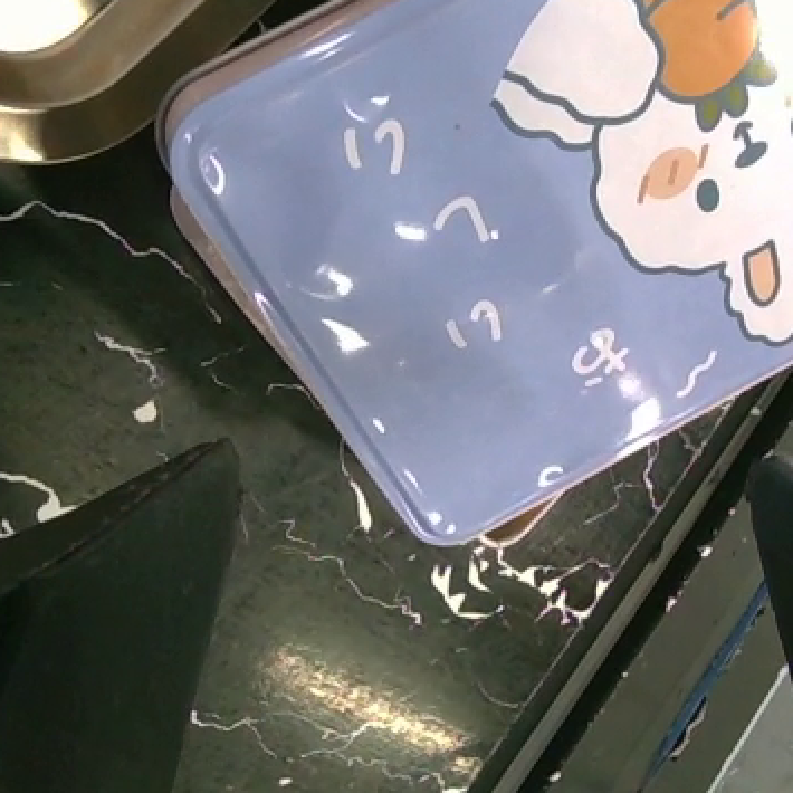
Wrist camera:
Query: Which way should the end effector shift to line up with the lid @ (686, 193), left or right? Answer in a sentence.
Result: Relative to the gripper, the lid @ (686, 193) is on the right.
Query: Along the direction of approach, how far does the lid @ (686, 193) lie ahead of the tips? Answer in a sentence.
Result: Looking down the gripper's axis, the fingertips are behind the lid @ (686, 193) by 54 millimetres.
